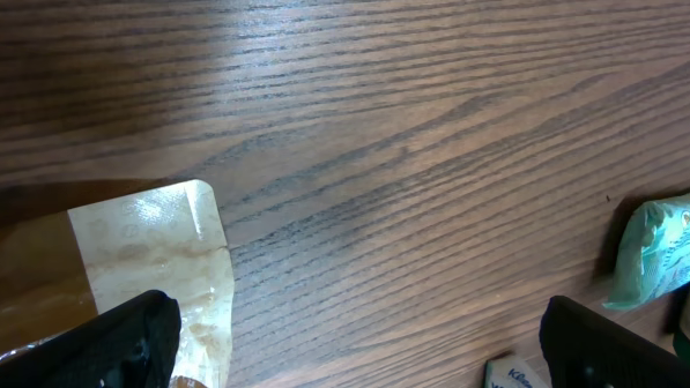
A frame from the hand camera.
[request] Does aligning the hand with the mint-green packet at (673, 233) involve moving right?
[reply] Yes
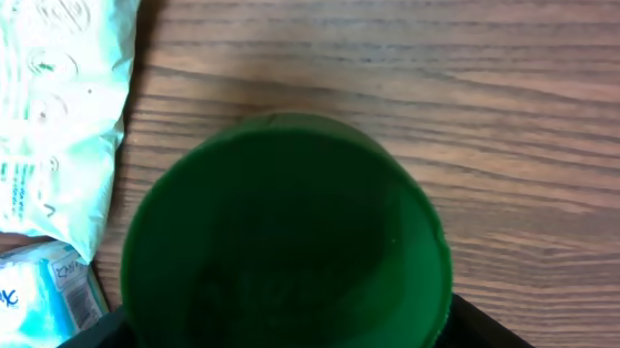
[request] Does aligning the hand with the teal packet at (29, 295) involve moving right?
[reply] No
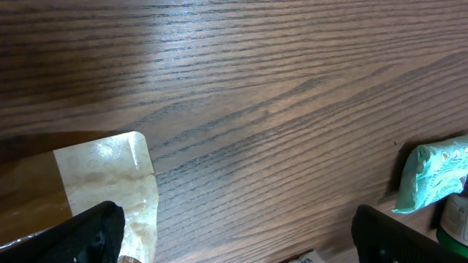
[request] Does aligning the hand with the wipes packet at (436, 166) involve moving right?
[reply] Yes
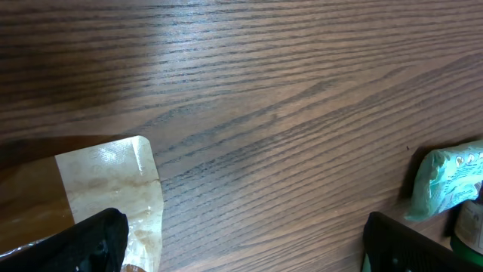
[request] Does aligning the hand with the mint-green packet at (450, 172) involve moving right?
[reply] Yes
